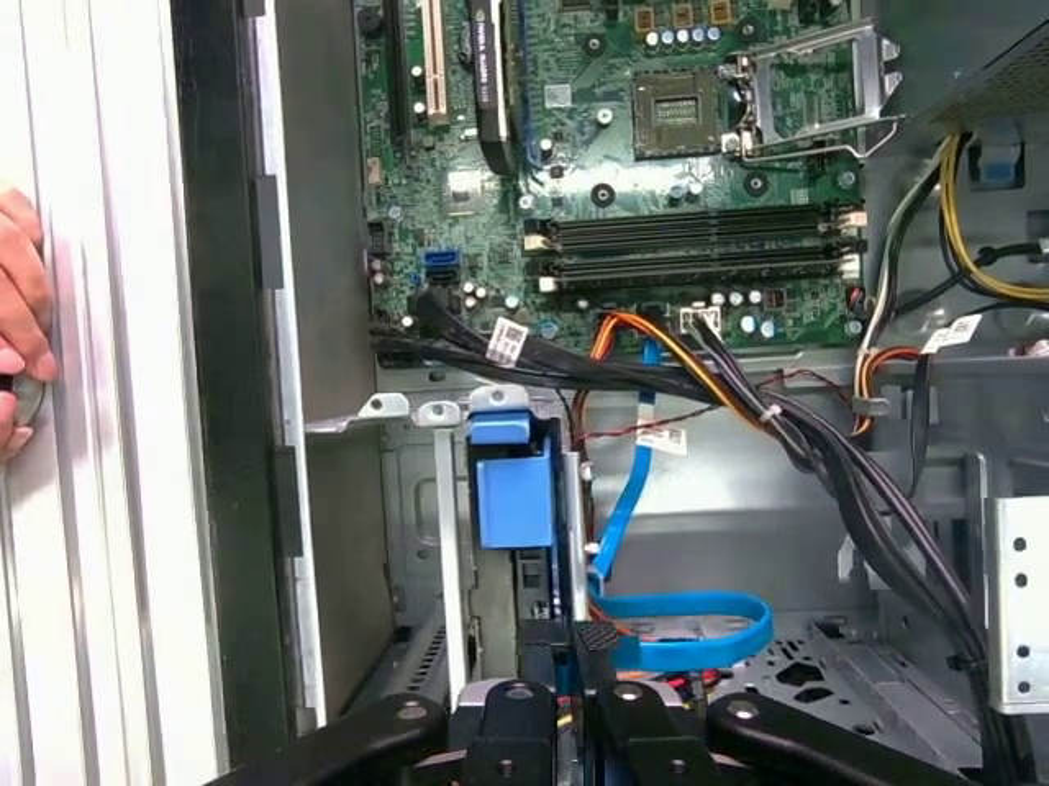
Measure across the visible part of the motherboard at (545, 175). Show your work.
True size ≈ 24.7 cm
Endpoints: (364, 175), (859, 175)
Apparent size = 859 − 364 = 495 px
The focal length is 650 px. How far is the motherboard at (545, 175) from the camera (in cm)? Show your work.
Distance = focal length × true size / apparent size = 650 × 24.7 / 495 = 32.4 cm
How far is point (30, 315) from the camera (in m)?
0.353
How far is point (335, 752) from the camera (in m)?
0.096
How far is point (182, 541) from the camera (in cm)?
37.0
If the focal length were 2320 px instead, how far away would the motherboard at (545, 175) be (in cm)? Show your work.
Distance = focal length × true size / apparent size = 2320 × 24.7 / 495 = 115.8 cm
